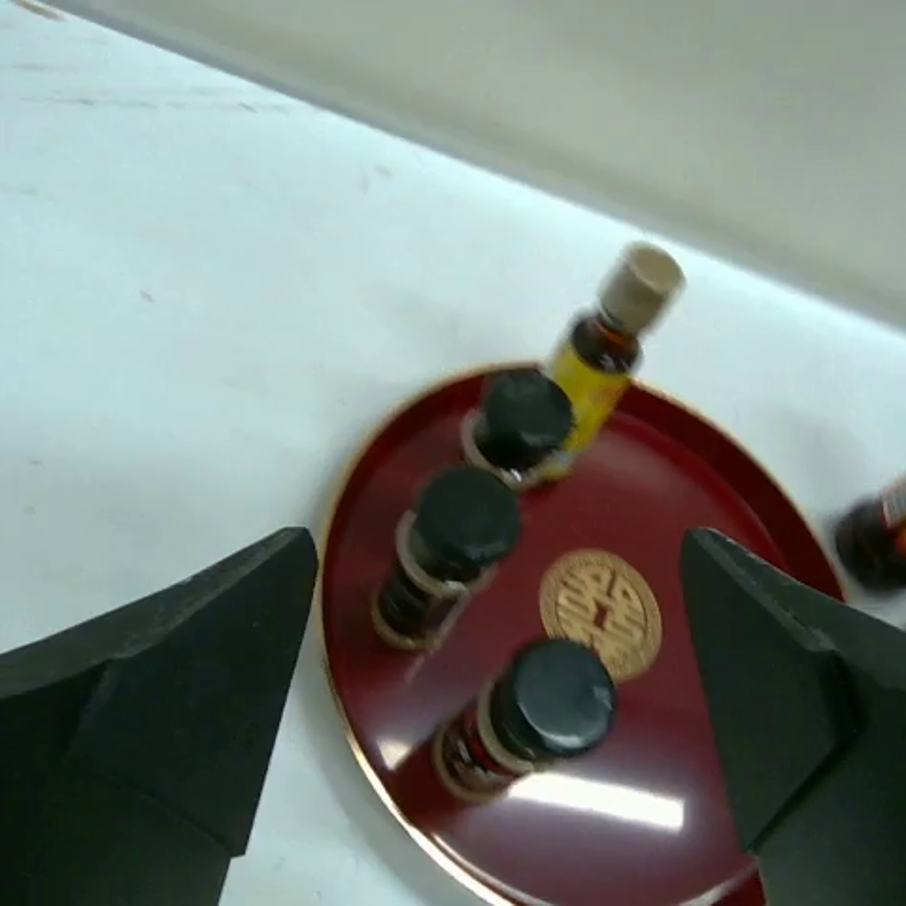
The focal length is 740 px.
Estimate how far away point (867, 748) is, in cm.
6.9
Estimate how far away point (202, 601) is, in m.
0.102
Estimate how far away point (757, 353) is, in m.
0.565
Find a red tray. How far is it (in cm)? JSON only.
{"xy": [631, 825], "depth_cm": 33.4}
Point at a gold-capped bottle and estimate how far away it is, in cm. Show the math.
Position in the image: (593, 363)
Opposite edges: (565, 339), (631, 379)
Size in the image = √((631 - 565)² + (379 - 339)²) = 77 px
Actual size ≈ 3.6 cm
Depth = focal length · actual size / size in the image = 740 · 3.6 / 77 = 34.6 cm
